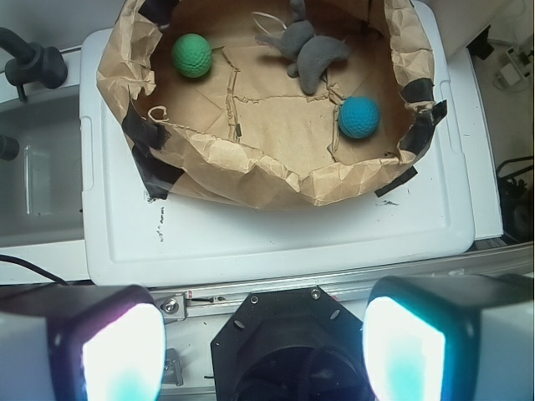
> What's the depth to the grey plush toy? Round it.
Seen from the camera, the grey plush toy lies at a depth of 0.26 m.
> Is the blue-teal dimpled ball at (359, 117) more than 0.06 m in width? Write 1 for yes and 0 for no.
0
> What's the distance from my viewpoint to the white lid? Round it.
The white lid has a depth from the camera of 0.28 m.
